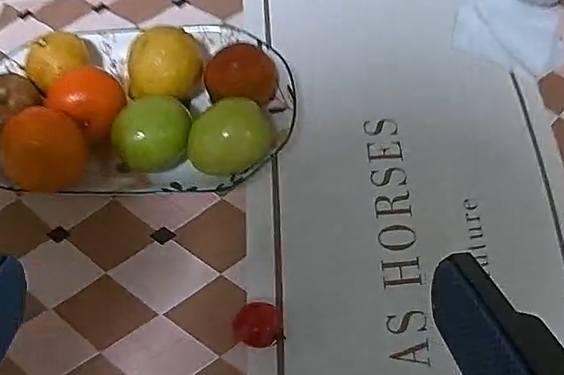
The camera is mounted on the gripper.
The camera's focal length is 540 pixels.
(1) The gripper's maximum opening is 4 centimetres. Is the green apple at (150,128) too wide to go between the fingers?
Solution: Yes.
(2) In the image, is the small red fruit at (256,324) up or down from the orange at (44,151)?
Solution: Down.
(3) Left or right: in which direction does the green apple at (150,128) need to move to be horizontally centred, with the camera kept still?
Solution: Right.
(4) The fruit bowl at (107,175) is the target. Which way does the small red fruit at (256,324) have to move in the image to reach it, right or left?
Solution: Left.
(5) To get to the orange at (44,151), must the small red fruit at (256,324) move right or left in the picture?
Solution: Left.
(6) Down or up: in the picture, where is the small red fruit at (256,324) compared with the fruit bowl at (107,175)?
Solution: Down.
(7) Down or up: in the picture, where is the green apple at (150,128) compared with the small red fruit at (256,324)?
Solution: Up.
